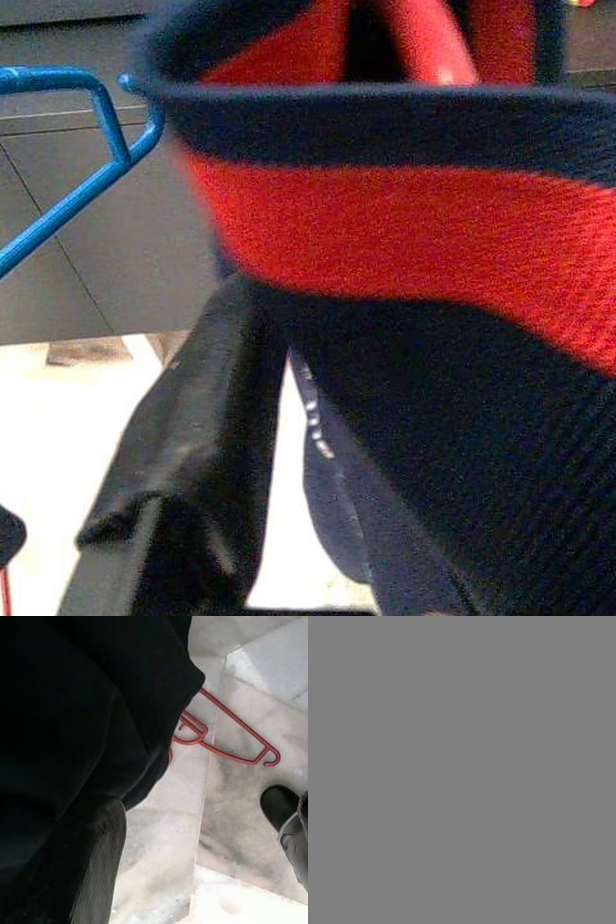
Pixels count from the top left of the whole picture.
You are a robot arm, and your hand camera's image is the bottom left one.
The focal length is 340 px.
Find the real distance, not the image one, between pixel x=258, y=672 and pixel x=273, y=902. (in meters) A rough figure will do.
0.43 m
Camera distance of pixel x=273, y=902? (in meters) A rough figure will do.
0.61 m
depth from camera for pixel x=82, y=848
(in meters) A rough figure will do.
0.07 m
